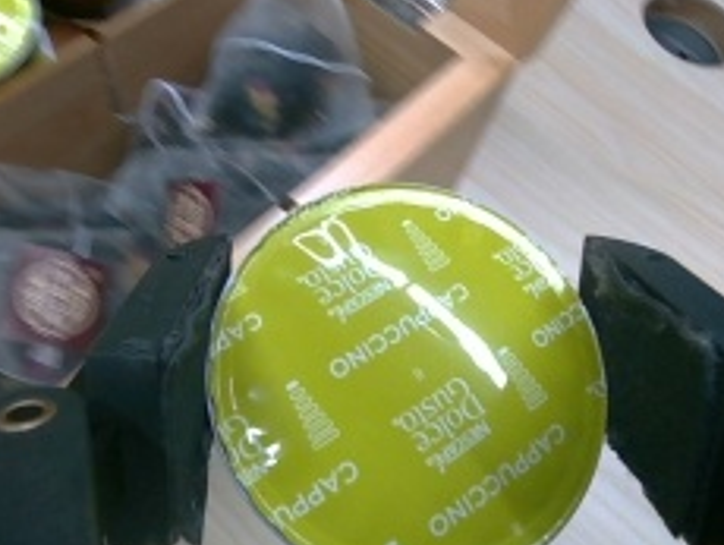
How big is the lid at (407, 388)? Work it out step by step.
Physical size ~ 4.5 cm
Edges: (261, 242), (552, 534)
Size in the image = sqrt((552 - 261)**2 + (534 - 242)**2) = 412 px
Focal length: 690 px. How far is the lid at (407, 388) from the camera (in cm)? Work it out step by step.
Depth = focal length * physical size / size in the image = 690 * 4.5 / 412 = 7.5 cm
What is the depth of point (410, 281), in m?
0.08
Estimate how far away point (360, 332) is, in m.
0.08
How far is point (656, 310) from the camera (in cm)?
7.6
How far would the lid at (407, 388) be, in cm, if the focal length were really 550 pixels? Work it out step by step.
Depth = focal length * physical size / size in the image = 550 * 4.5 / 412 = 6.0 cm
